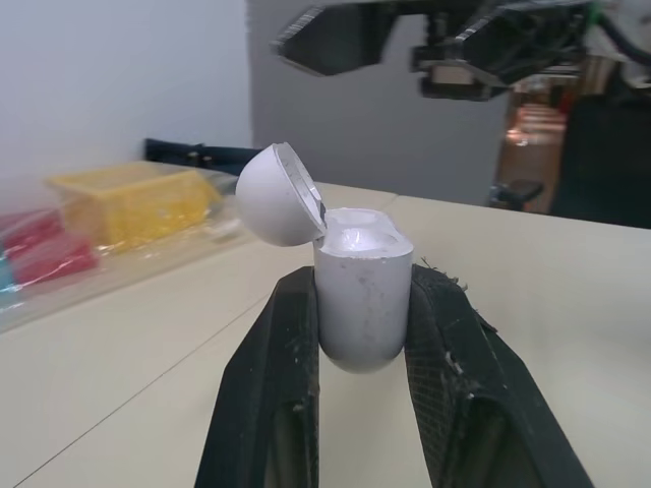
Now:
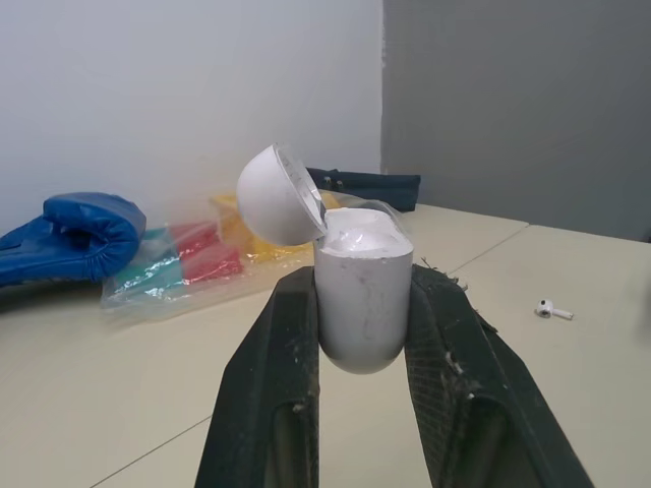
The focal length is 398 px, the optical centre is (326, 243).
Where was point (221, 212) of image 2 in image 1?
[63, 198]
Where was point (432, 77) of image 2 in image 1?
hidden
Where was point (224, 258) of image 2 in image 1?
[69, 253]
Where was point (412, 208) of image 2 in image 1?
hidden
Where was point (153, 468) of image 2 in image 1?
out of view
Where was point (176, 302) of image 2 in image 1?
[7, 312]
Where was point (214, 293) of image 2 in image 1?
[58, 296]
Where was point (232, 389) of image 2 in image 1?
on the gripper
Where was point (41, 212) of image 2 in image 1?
out of view
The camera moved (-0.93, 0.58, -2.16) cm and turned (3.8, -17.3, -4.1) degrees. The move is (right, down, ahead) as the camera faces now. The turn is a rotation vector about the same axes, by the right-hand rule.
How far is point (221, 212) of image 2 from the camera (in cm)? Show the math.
In image 1: (63, 198)
Lens distortion: small
Without the rotation = (63, 198) rotated by (-3.8, 17.3, 4.1) degrees = (214, 217)
Parallax in x = 214 - 221 = -7 px, too small to triangulate
Depth by eye ≈ 60.8 cm
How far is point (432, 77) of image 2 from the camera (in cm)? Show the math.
In image 1: hidden, so can't triangulate
Depth by eye ≈ 83.5 cm
